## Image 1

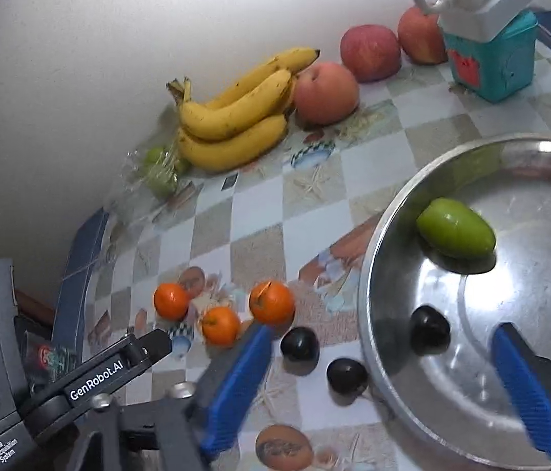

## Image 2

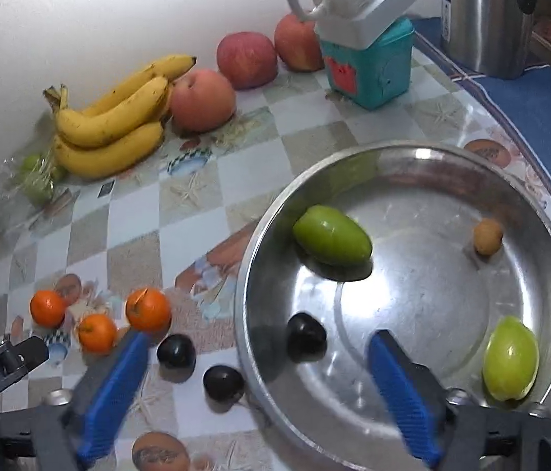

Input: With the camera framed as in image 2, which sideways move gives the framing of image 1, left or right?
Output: Left.
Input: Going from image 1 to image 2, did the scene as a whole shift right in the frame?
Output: No.
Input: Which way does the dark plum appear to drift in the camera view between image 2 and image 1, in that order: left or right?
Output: Right.
